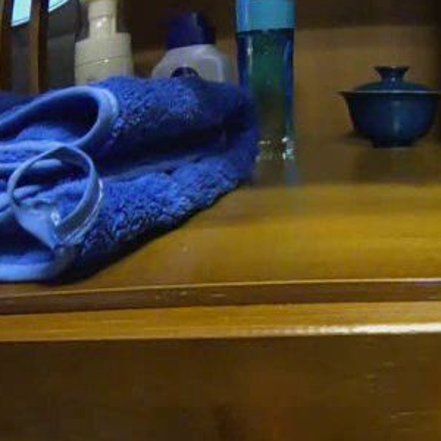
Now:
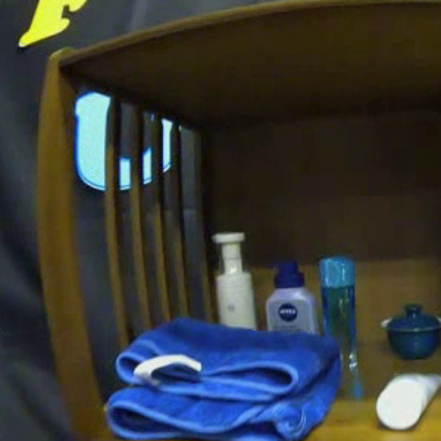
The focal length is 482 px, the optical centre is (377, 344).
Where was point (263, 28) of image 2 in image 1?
out of view
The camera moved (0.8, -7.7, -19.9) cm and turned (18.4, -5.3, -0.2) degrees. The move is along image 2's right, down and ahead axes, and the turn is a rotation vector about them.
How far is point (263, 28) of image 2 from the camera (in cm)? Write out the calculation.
In image 1: out of view, so can't triangulate
Depth ≈ 28.2 cm
